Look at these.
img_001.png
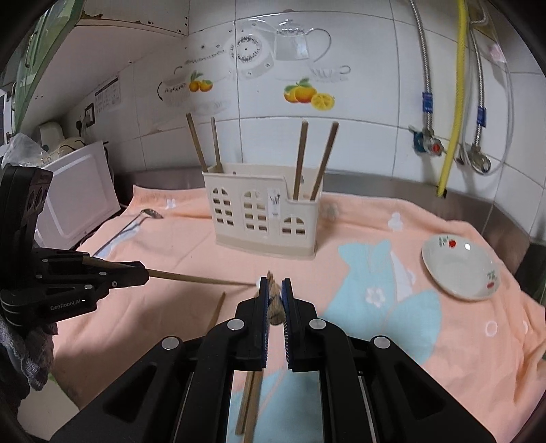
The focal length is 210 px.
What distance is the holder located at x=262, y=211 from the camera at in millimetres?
326
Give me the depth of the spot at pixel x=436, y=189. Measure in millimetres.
340
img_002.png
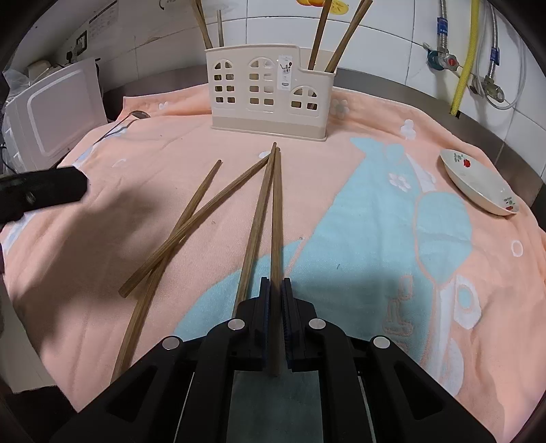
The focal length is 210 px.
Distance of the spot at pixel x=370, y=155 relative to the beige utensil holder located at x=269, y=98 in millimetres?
165
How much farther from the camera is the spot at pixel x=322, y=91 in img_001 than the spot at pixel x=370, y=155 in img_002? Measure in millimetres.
63
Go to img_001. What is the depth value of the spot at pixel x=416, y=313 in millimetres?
233
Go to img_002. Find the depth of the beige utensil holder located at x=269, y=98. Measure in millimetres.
254
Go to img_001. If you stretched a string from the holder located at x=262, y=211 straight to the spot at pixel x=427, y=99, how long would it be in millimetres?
371
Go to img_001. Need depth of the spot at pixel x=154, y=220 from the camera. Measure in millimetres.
465
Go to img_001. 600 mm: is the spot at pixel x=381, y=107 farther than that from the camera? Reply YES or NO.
NO
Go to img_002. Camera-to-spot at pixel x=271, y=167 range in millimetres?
222
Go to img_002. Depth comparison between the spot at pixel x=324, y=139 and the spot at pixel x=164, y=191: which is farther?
spot at pixel x=324, y=139
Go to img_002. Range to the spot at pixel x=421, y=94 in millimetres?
264
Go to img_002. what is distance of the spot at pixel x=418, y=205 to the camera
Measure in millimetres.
193
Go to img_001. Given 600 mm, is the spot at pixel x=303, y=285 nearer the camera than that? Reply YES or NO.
YES
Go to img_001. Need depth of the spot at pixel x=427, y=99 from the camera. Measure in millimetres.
244
